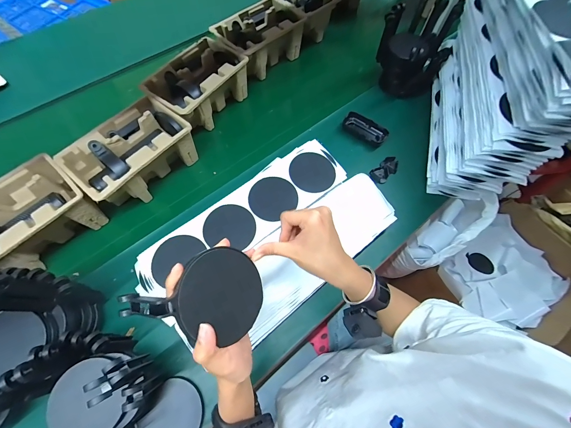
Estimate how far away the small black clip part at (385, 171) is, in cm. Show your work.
Opposite edges: (373, 180), (397, 160)
Actual span ~ 7.3 cm
Span in the image = sqrt((397 - 373)**2 + (180 - 160)**2) = 31 px
Focal length ~ 260 px
Depth = focal length * actual span / span in the image = 260 * 7.3 / 31 = 61.2 cm
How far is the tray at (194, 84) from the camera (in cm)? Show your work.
Opposite edges: (171, 110), (235, 50)
Actual span ~ 21.6 cm
Span in the image = sqrt((235 - 171)**2 + (110 - 50)**2) = 88 px
Depth = focal length * actual span / span in the image = 260 * 21.6 / 88 = 63.8 cm
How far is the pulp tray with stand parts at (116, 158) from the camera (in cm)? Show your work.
Opposite edges: (84, 192), (189, 123)
Actual span ~ 26.9 cm
Span in the image = sqrt((189 - 84)**2 + (192 - 123)**2) = 126 px
Depth = focal length * actual span / span in the image = 260 * 26.9 / 126 = 55.5 cm
